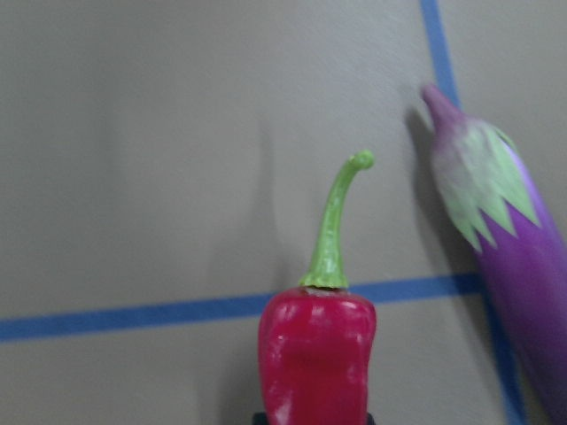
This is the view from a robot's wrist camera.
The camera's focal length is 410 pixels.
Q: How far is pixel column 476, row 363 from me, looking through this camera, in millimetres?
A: About 185mm
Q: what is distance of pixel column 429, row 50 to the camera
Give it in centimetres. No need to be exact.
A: About 21cm
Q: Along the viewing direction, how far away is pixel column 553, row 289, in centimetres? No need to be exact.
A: About 16cm
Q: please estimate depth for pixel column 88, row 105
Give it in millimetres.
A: About 193mm
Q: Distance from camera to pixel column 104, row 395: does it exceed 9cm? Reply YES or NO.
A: YES
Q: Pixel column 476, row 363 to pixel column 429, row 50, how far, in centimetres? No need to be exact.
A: About 15cm
